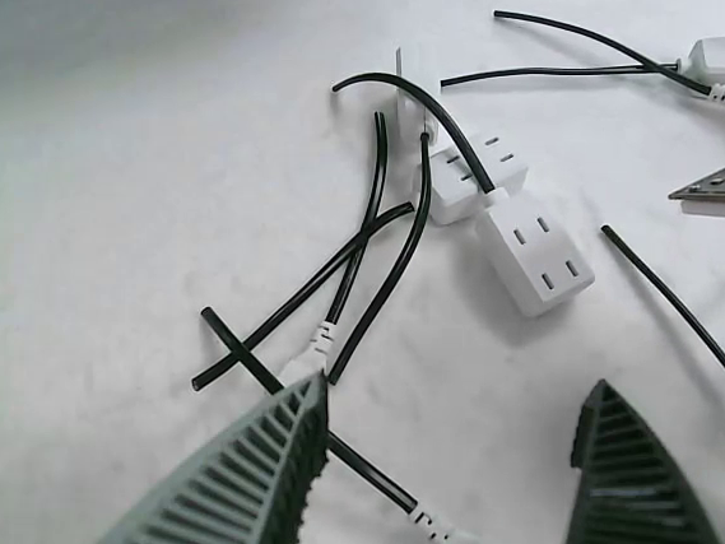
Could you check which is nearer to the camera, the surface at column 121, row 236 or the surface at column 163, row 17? That's the surface at column 121, row 236.
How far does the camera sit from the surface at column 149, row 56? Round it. Estimated at 28 cm.
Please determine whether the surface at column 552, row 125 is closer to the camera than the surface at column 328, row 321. No
